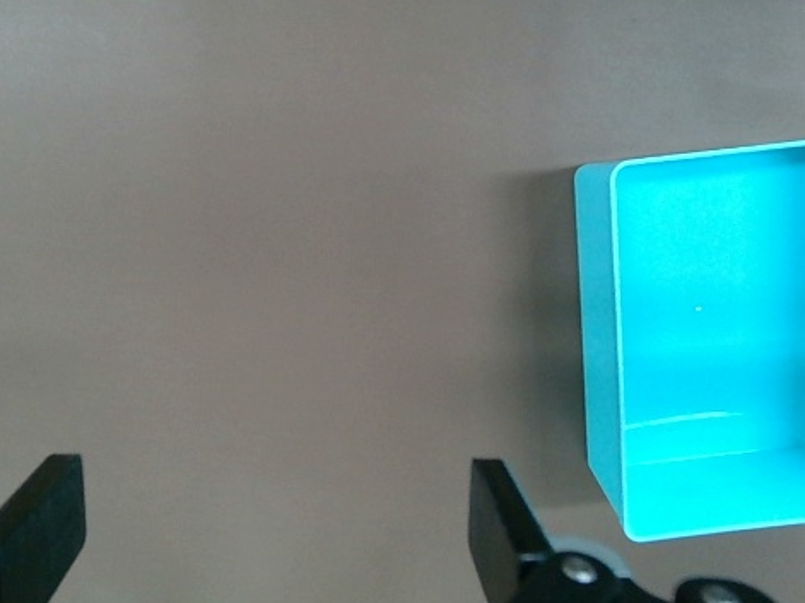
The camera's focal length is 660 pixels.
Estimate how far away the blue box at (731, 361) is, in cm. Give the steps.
True size ≈ 32.8 cm
Opposite edges: (721, 151), (739, 529)
Size in pixels = √((739 − 721)² + (529 − 151)²) = 378 px
Distance = focal length × true size / size in pixels = 660 × 32.8 / 378 = 57.3 cm
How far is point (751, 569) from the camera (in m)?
0.666
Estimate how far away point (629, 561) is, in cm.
66.3
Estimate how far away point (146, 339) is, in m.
0.622
